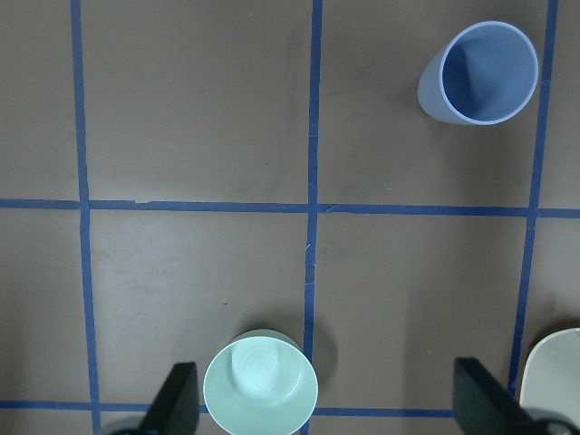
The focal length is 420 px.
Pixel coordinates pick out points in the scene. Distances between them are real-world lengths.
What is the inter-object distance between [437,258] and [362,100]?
0.189 meters

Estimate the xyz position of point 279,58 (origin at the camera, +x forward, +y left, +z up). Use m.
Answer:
(0.425, 0.016, 0.158)

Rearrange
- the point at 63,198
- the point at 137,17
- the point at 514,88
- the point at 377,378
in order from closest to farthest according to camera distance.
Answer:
1. the point at 514,88
2. the point at 137,17
3. the point at 63,198
4. the point at 377,378

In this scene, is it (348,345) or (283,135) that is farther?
(348,345)

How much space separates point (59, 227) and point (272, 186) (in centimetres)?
23.5

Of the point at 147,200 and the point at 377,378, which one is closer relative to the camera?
the point at 147,200

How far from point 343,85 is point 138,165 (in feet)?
0.753

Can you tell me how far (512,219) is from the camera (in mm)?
451

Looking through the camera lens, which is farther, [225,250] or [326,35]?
[225,250]

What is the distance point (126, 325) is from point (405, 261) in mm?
319

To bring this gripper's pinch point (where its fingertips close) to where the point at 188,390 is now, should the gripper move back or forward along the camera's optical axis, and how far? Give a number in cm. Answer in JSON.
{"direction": "back", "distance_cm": 2.6}

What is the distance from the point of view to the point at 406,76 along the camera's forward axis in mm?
428

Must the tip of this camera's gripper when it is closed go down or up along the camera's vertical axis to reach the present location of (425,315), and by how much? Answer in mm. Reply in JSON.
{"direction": "down", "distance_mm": 53}

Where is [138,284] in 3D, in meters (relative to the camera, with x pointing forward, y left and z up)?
(0.463, 0.174, -0.077)

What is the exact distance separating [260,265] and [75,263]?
0.203 m

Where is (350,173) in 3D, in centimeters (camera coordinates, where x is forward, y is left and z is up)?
(44.4, -5.8, 4.4)

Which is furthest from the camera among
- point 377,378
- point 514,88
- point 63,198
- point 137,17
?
point 377,378

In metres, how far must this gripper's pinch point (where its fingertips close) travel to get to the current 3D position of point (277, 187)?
0.301

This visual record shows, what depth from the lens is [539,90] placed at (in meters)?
0.431

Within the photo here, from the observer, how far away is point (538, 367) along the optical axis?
1.545 feet

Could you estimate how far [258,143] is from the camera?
0.438m

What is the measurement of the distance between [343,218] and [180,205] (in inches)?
6.91

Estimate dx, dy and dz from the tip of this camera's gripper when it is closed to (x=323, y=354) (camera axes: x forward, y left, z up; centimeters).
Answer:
(31.7, -2.1, -9.9)

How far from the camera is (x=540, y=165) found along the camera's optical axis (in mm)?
442

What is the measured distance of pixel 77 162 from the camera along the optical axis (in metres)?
0.441

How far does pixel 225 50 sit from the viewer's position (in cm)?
42.3

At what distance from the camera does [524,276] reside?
0.461 m
